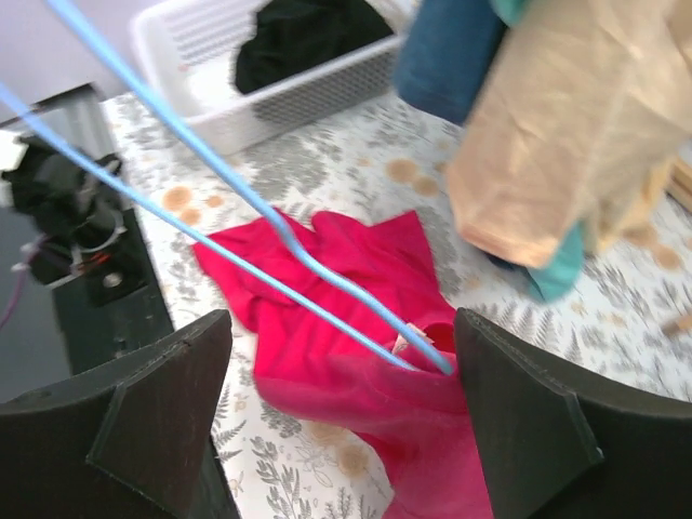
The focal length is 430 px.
Is pixel <163, 457> nearer the camera than pixel <61, 487>, or is it the reverse?
pixel <61, 487>
What's the distance from my viewpoint to pixel <473, 236>, in cm? Digits only.
32.1
Pixel <619, 388> and pixel <610, 142>: which one is nearer to the camera?
pixel <619, 388>
From the camera, how far is pixel <510, 331>, in cm? Digits only.
44.8
Quick sanity check: pixel <172, 314> more than 30cm out from the camera?
Yep
For the log: distance between pixel <61, 487> and pixel <473, 236>, in cm? Digits only.
29.8
